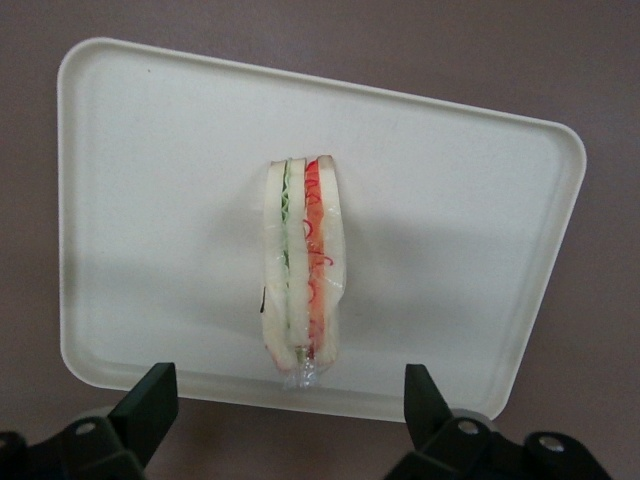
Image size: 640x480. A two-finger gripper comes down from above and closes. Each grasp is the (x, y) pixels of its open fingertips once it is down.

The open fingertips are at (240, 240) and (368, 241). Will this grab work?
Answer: Yes

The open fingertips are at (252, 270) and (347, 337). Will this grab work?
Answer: Yes

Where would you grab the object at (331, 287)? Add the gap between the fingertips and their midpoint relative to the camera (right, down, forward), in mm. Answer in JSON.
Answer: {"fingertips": [[250, 270], [358, 273]], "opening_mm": 74, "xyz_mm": [-12, 18, 266]}

